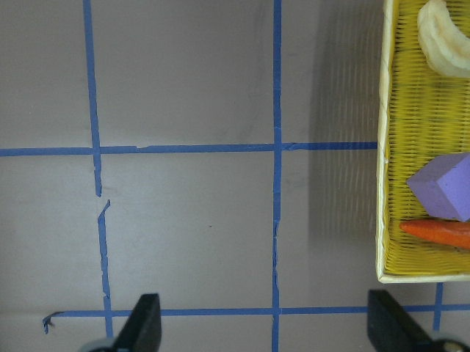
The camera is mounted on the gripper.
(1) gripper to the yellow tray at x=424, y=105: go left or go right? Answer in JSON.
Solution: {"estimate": "right"}
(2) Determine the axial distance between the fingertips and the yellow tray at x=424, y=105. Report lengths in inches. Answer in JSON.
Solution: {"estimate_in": 11.8}
